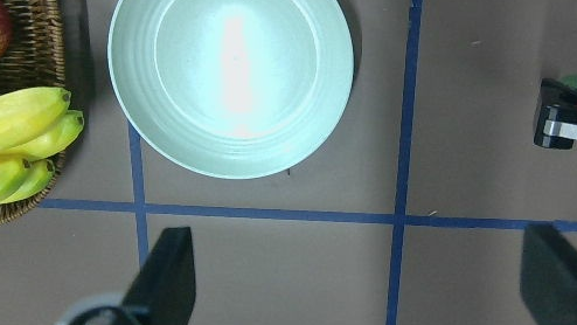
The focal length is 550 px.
**offset fingertips→the plate located at (231, 46), gripper frame, all three axes
I need it in cm.**
Left: 9.0 cm / up: 2.4 cm / forward: 30.2 cm.

